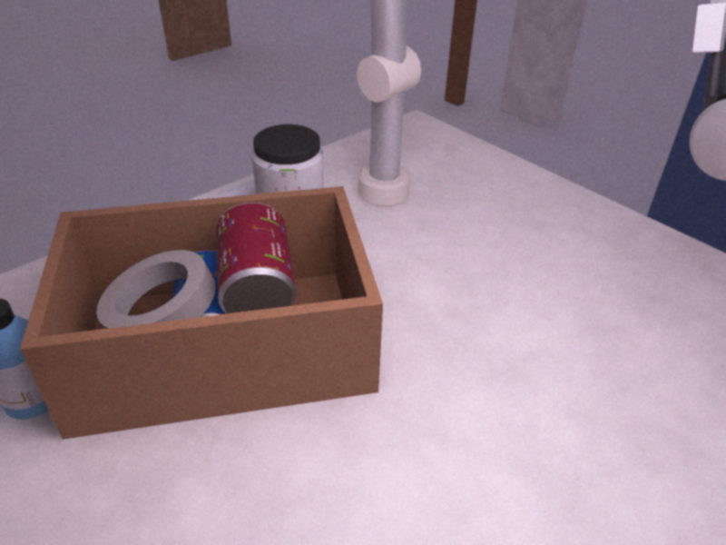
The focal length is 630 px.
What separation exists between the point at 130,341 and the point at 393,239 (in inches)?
15.79

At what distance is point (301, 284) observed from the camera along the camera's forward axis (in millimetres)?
755

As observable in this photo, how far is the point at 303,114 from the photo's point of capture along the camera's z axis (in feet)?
8.49

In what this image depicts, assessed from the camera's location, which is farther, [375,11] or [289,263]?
[375,11]

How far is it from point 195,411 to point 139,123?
2.16 m

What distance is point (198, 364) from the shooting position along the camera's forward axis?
558mm

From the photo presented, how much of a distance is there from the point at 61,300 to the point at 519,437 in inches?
17.66

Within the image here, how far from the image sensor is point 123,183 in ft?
7.05

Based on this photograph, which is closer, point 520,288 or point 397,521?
point 397,521

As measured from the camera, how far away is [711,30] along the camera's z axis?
0.54m

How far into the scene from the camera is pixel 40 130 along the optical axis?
244.1 cm

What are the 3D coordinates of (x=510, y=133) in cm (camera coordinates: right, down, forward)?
(58.2, -54.6, 248.8)

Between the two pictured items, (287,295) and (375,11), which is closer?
(287,295)

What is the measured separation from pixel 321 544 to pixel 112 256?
15.11 inches

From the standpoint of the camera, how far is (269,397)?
0.60 meters

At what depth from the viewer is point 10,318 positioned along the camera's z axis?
551mm

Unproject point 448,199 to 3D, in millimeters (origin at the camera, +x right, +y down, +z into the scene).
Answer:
(124, -106, 913)

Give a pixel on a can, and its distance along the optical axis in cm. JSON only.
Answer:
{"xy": [253, 260], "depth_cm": 58.7}
